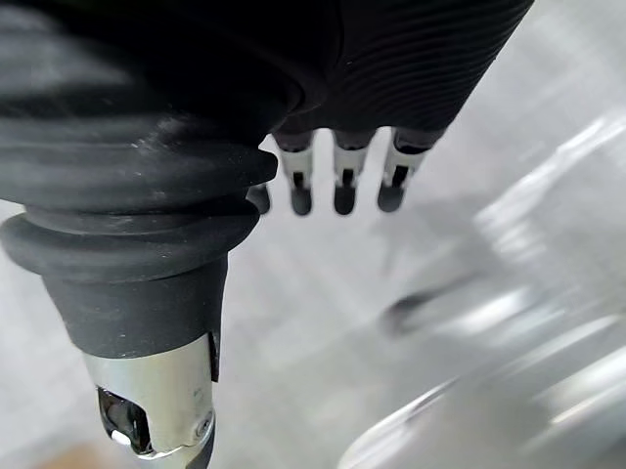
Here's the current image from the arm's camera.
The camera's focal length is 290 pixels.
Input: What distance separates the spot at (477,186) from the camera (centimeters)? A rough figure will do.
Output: Looks like 54 cm.
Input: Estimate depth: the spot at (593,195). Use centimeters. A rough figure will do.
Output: Estimated at 51 cm.
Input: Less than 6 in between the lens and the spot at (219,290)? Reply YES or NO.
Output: YES
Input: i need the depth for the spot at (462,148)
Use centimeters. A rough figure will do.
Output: Looks like 55 cm.
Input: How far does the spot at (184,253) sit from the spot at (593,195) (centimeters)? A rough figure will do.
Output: About 70 cm.
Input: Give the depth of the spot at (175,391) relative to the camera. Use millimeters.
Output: Somewhere near 83 mm.
